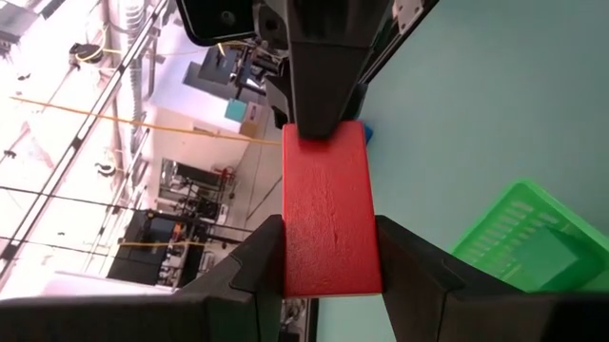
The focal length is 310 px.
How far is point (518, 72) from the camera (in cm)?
29.5
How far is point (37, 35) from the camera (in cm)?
301.0
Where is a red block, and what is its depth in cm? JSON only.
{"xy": [333, 269], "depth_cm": 9.1}
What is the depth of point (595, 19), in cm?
24.5
